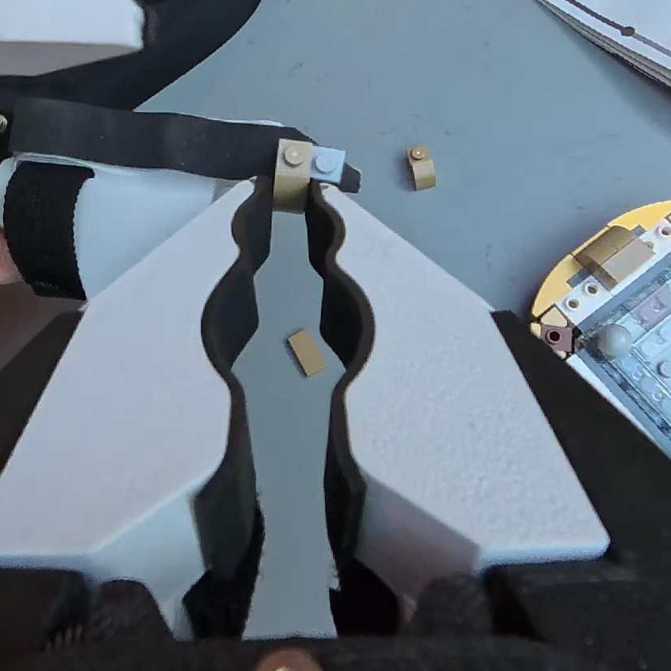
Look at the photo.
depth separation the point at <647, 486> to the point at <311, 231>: 2 in.
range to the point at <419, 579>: 3 in.
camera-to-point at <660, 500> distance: 3 in.
